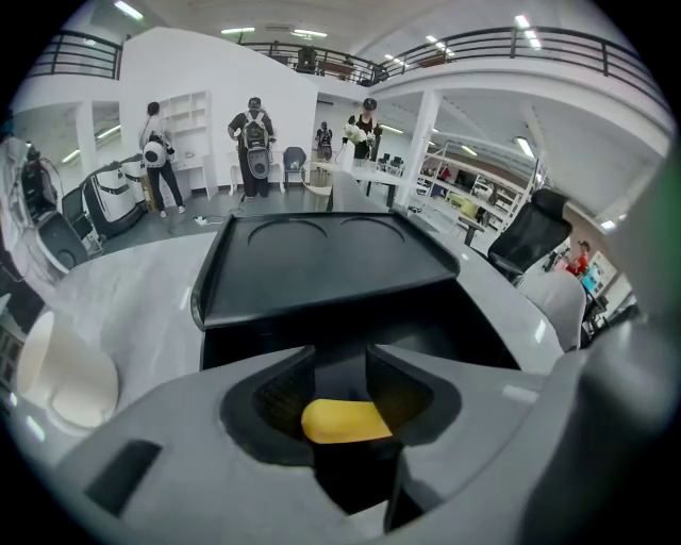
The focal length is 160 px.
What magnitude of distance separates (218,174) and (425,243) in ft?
12.038

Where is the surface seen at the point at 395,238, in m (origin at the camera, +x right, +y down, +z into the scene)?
(0.069, -0.037, 0.195)

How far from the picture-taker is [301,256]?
147 mm

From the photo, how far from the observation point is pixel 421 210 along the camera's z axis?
3500mm

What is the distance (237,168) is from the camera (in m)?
2.351

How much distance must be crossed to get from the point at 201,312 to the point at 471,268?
45.2 centimetres

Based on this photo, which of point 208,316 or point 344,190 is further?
point 344,190

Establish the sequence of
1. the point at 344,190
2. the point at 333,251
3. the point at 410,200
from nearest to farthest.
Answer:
1. the point at 333,251
2. the point at 344,190
3. the point at 410,200

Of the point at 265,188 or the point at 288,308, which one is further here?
the point at 265,188

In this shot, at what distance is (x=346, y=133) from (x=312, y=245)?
3.575ft

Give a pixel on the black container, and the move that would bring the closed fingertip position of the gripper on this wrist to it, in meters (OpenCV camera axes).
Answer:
(318, 266), offset (-0.027, -0.055, 0.030)

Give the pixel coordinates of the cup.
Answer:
[53,373]

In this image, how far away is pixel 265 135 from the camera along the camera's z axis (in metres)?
1.826

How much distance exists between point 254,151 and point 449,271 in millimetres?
2761

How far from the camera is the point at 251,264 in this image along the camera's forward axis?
12.9 centimetres

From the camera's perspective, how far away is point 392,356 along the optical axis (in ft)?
0.256

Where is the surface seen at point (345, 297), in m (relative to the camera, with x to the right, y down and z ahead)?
(0.004, 0.022, 0.119)

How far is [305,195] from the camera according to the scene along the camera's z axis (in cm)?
273.2

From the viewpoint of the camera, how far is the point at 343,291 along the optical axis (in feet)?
0.404
